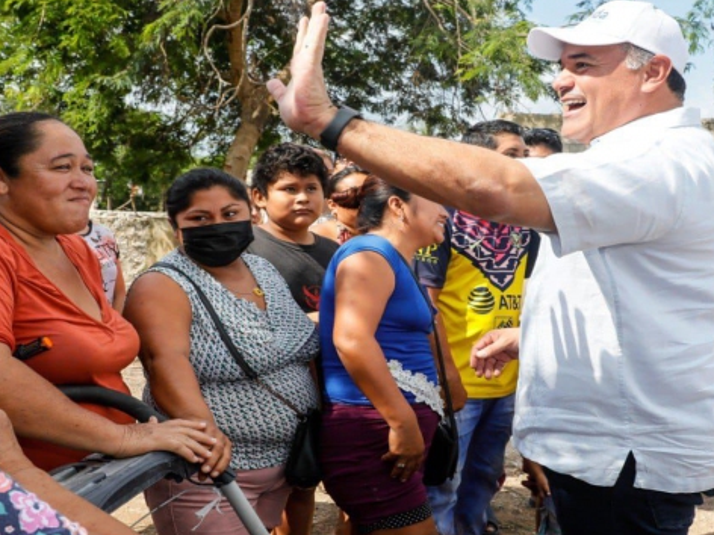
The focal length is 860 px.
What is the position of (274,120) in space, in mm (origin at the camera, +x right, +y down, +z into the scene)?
(-1294, -2314, 13443)

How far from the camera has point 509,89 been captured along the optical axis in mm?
10938

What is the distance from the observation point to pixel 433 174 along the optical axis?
1.69m

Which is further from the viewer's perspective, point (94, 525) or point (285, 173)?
point (285, 173)

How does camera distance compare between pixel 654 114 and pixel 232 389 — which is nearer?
pixel 654 114

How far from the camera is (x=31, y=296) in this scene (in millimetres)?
2172

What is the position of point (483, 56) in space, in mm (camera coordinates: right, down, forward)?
(1585, -2650, 10808)

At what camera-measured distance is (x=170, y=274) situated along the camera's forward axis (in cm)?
271

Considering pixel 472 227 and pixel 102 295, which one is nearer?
pixel 102 295

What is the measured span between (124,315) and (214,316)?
28 cm

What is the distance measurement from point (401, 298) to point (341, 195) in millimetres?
1133

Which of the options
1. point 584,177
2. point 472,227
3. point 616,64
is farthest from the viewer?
point 472,227

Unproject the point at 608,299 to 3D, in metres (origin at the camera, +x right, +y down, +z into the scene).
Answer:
(0.59, 0.08, 2.03)

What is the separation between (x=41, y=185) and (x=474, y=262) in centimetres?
194

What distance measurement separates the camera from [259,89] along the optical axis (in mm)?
12506

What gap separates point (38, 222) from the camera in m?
2.37

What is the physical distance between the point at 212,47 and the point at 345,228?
9109mm

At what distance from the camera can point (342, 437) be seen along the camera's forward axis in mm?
2787

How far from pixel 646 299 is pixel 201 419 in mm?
1234

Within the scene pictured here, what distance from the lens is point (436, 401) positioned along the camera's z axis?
117 inches

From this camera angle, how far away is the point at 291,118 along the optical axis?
1.80 metres

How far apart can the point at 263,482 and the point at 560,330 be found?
3.78ft

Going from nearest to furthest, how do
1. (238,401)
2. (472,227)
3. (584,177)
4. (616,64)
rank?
1. (584,177)
2. (616,64)
3. (238,401)
4. (472,227)
